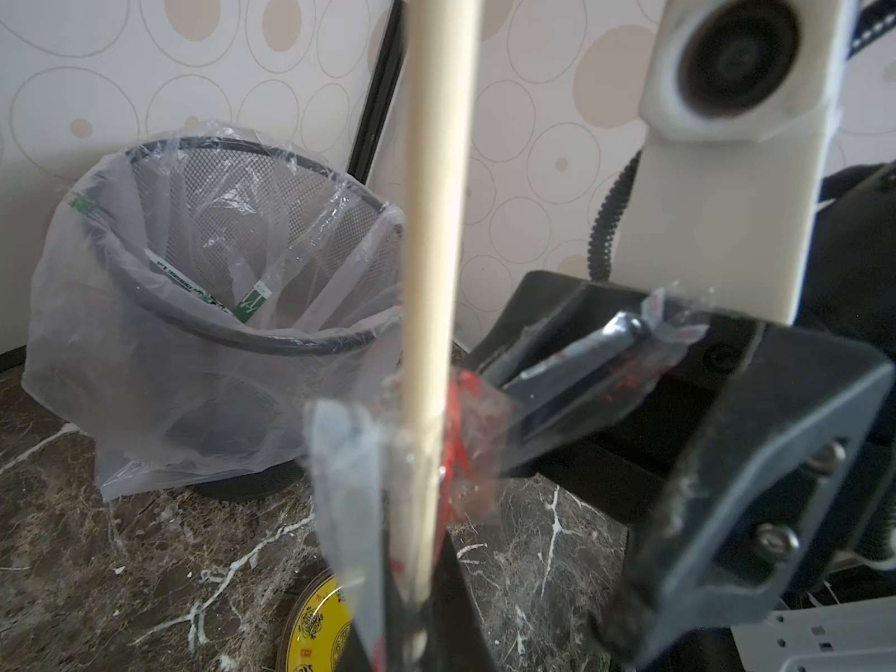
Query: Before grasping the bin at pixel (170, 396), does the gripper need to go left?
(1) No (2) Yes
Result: 2
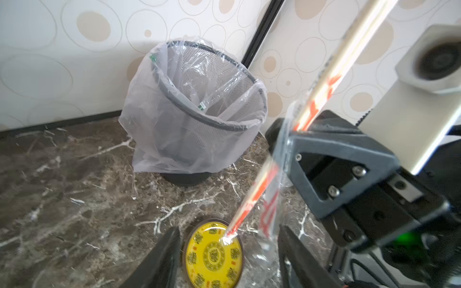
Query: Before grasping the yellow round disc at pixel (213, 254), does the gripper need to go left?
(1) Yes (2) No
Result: 1
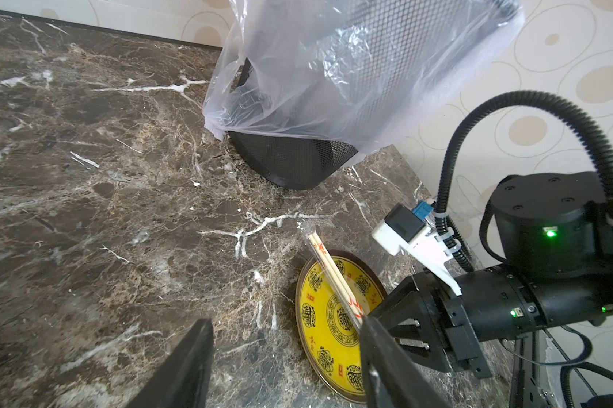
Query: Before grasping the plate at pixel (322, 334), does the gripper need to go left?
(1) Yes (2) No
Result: 2
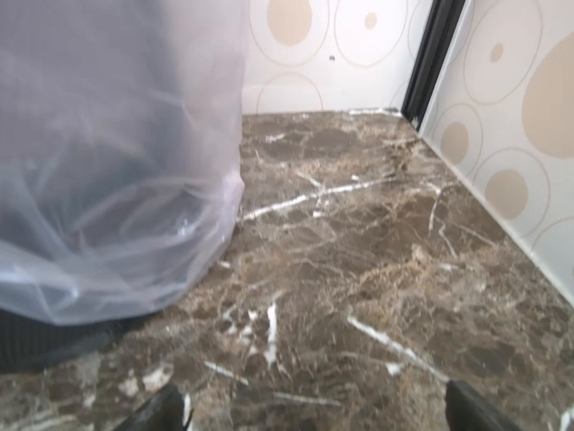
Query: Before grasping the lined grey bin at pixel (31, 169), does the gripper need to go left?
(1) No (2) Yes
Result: 2
